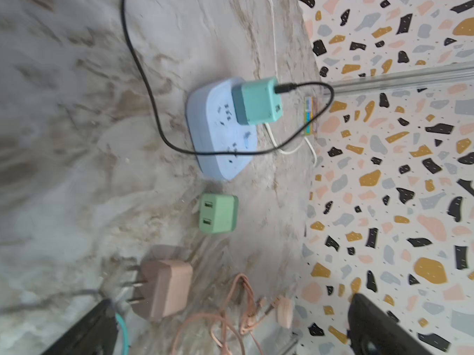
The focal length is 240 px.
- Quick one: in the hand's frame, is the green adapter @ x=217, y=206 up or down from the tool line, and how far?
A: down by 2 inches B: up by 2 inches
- A
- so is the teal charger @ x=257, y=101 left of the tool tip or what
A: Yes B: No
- B
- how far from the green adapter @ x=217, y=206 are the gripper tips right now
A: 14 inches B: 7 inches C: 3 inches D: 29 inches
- B
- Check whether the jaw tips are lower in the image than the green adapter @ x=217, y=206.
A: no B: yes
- B
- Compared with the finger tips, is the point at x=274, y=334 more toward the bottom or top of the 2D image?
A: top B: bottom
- B
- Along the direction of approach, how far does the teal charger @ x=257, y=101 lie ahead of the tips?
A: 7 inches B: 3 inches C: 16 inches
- A
